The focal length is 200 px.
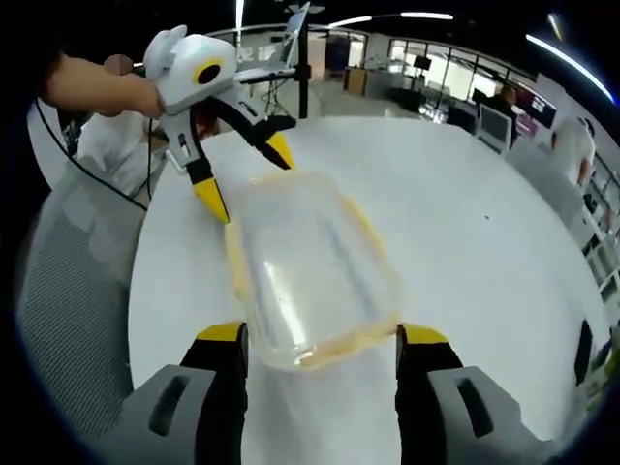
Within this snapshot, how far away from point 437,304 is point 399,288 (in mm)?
51

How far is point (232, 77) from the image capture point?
144mm

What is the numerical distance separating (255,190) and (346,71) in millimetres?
5450

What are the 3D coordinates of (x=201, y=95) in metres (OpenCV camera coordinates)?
(-0.110, -0.133, 0.137)

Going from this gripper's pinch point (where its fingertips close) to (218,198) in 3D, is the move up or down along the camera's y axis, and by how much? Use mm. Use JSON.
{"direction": "up", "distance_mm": 90}

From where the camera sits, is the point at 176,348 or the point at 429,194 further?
the point at 429,194

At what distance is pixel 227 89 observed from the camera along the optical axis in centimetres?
15.8

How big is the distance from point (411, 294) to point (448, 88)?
18.649ft

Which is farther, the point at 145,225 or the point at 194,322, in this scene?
the point at 145,225

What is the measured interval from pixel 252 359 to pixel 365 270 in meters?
0.144

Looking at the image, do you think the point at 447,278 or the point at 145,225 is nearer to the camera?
the point at 447,278

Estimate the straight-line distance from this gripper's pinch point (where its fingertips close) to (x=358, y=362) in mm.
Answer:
69

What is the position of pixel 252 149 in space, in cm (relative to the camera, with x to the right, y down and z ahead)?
(-14.1, -18.4, 39.6)

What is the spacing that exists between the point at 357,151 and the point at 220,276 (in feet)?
1.146

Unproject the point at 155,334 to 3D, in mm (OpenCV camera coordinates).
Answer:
(-179, 108, 152)

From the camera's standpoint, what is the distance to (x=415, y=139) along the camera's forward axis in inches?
19.32

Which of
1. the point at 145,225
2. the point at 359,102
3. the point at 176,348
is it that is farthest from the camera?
the point at 359,102

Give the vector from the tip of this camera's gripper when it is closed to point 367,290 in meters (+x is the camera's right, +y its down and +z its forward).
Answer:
(0.037, -0.002, 0.066)

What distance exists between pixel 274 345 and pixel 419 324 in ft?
0.469

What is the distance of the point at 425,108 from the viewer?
3634 mm

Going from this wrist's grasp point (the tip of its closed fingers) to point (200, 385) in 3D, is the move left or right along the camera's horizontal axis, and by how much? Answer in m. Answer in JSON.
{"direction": "left", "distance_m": 0.050}

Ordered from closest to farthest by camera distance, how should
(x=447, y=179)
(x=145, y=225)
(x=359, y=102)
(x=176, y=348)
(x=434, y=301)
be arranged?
(x=176, y=348), (x=434, y=301), (x=145, y=225), (x=447, y=179), (x=359, y=102)

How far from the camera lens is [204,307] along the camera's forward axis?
182 millimetres

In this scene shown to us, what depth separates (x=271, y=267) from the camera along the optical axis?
0.658 feet

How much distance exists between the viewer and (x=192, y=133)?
0.491 ft

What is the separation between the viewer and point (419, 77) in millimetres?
3437

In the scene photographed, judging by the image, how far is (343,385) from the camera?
0.143 m
